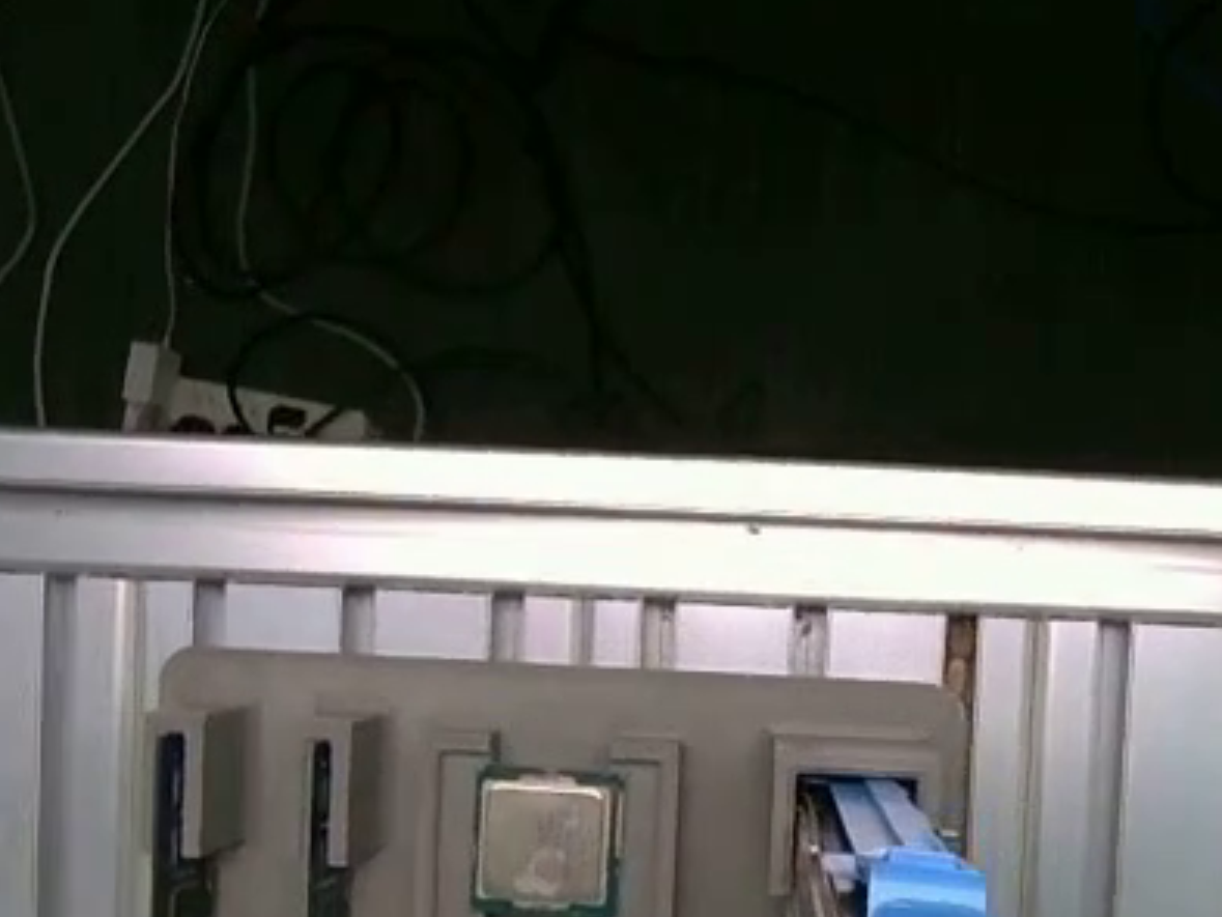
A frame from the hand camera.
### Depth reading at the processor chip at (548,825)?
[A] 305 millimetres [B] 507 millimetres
A

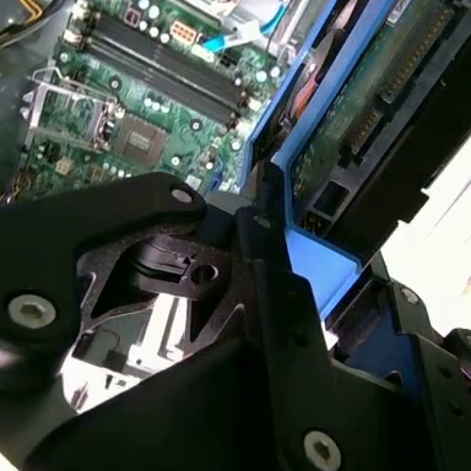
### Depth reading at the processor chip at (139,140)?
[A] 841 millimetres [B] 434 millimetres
B

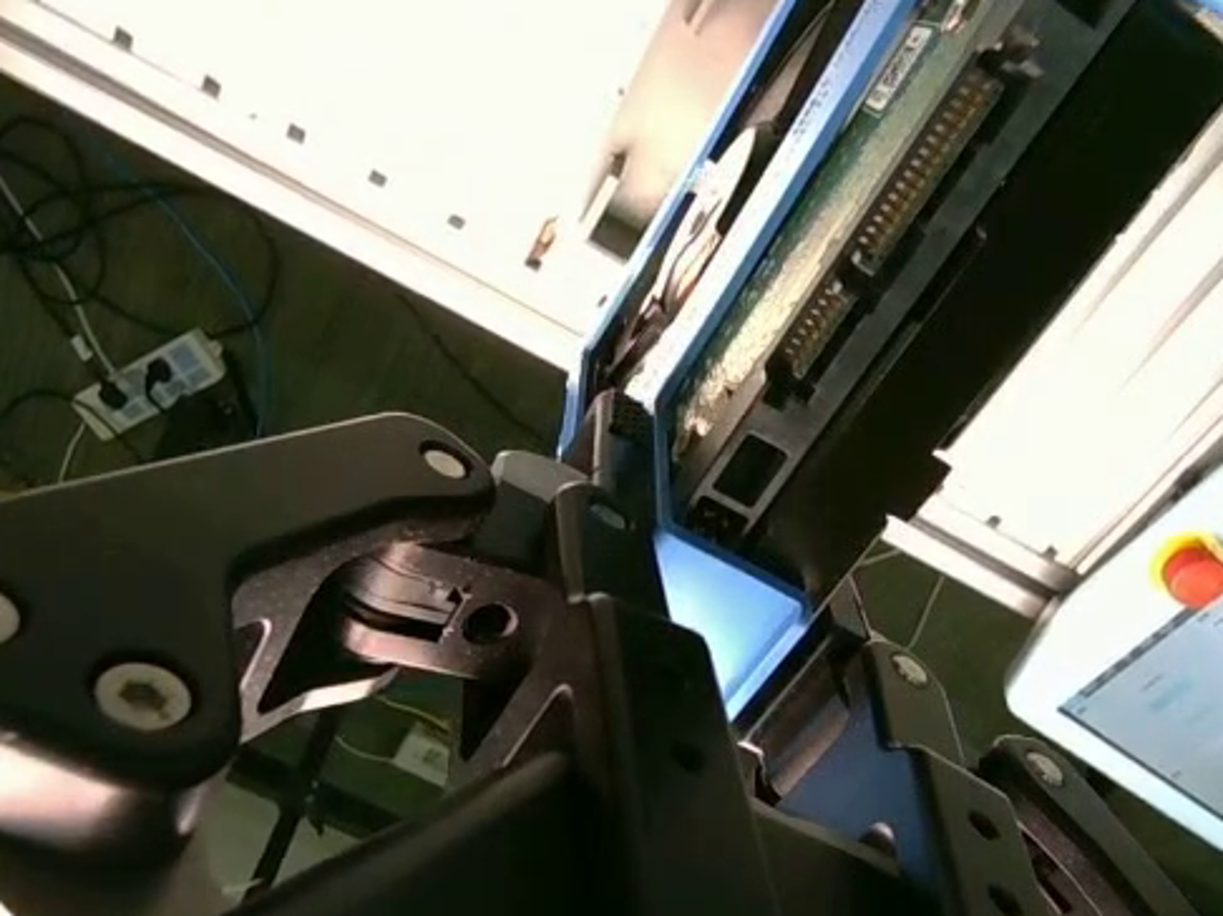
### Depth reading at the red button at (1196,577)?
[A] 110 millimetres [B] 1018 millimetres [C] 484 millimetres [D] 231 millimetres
C

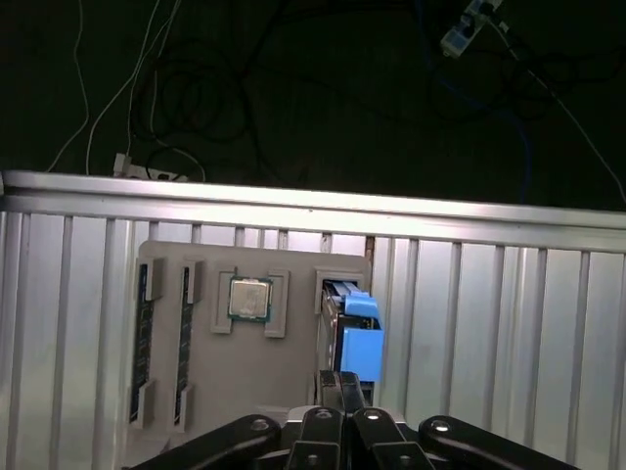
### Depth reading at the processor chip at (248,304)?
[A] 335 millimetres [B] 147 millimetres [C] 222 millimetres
A

